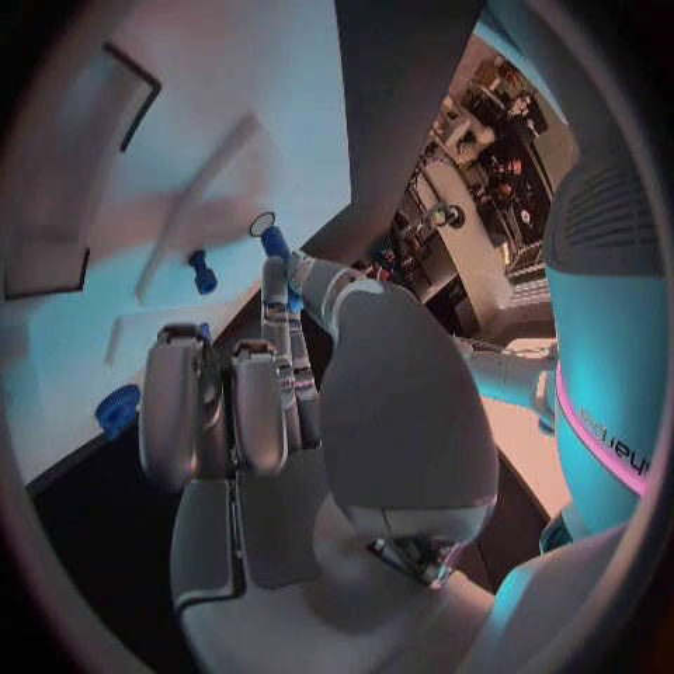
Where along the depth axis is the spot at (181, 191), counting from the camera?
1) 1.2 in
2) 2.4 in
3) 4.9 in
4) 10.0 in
2
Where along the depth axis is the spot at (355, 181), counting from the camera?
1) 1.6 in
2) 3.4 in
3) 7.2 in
3
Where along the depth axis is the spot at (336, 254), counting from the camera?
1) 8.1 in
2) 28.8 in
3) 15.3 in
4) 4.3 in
3
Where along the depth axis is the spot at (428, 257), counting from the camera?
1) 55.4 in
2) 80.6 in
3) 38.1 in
1
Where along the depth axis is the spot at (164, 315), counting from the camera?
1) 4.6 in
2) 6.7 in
1
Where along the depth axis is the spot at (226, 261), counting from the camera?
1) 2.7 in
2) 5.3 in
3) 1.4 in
2
